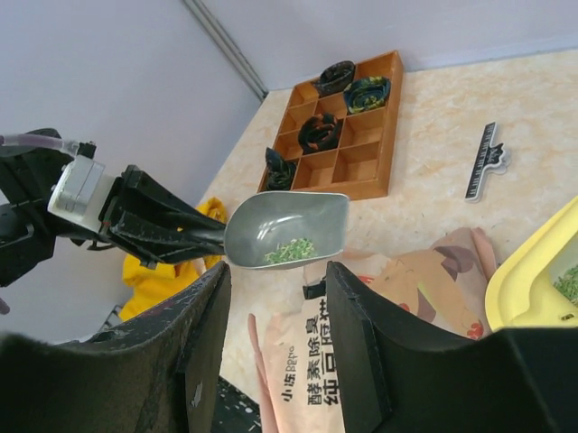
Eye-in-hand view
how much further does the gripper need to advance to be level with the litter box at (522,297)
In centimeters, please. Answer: 7.4 centimeters
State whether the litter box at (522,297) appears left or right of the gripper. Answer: right
